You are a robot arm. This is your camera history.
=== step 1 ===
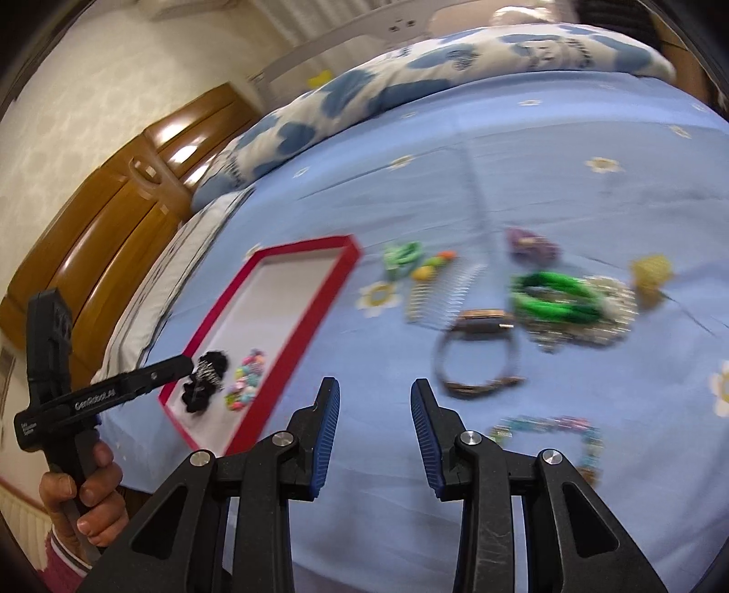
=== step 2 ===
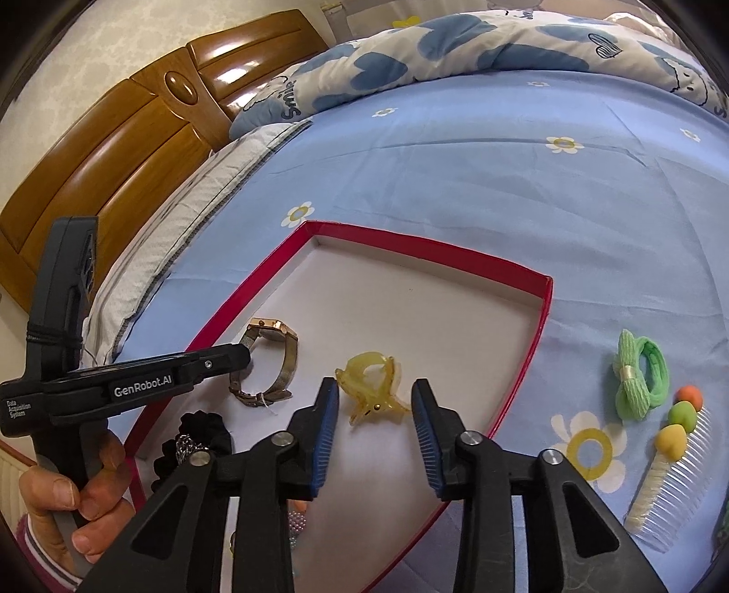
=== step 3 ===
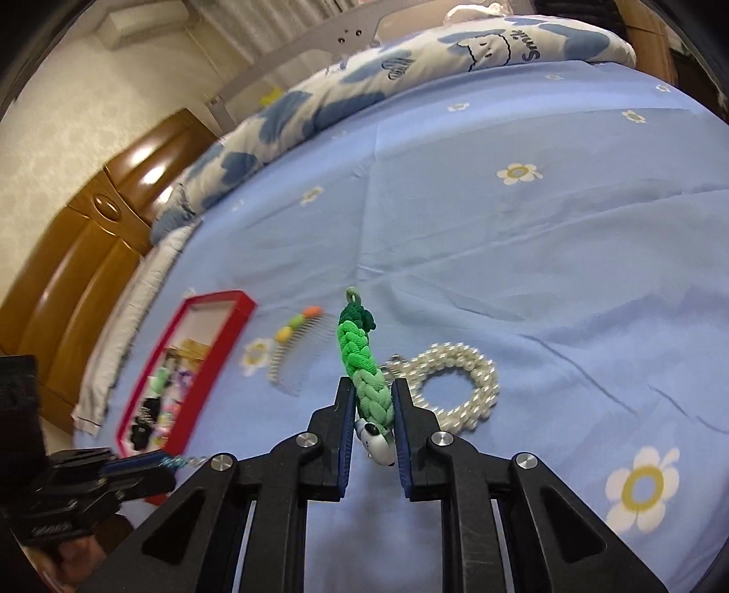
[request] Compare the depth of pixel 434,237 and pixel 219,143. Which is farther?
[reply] pixel 219,143
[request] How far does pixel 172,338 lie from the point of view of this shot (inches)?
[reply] 15.7
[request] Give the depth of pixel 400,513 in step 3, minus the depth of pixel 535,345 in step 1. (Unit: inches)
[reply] -1.7
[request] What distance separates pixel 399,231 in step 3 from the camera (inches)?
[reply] 10.9
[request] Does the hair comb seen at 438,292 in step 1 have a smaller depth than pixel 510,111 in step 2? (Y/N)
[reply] Y.
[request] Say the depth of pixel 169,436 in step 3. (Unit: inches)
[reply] 8.6
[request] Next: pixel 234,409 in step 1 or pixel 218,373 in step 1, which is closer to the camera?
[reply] pixel 234,409 in step 1
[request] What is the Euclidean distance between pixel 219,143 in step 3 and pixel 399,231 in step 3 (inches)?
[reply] 41.9
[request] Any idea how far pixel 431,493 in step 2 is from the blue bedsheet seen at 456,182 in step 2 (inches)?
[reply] 9.7
